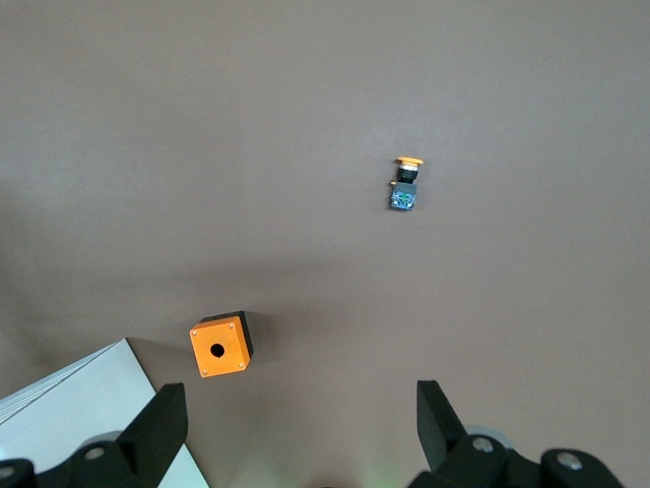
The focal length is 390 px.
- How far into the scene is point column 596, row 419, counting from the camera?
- 65.7 centimeters
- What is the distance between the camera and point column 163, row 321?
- 65.7 centimeters
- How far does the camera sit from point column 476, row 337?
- 64.4 centimeters
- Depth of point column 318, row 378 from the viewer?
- 66.3 centimeters
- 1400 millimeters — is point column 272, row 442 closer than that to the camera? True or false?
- True
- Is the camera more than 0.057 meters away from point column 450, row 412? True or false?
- True
